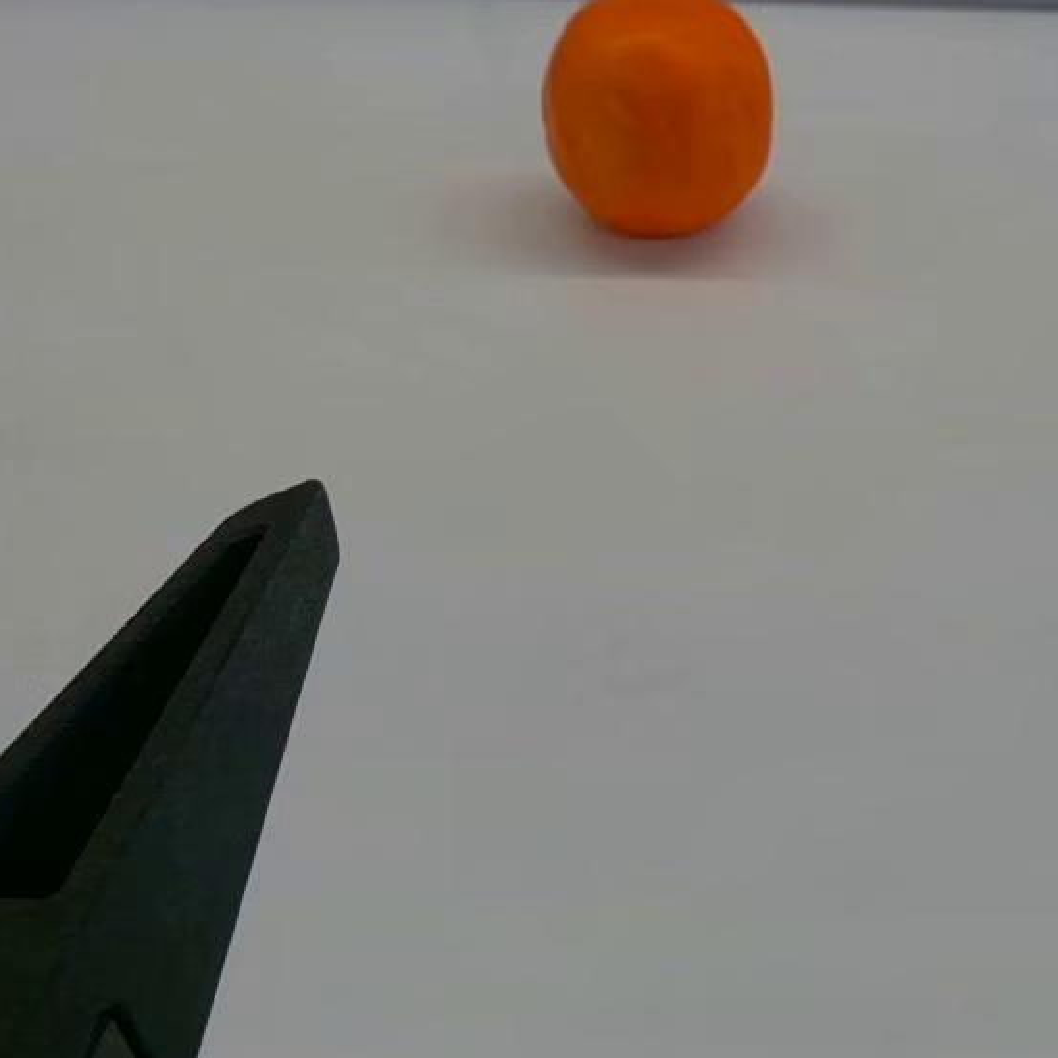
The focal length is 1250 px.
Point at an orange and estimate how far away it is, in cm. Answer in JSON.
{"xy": [656, 112], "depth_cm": 36.6}
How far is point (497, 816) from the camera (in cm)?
24.2
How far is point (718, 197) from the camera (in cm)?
39.2
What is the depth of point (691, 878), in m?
0.232
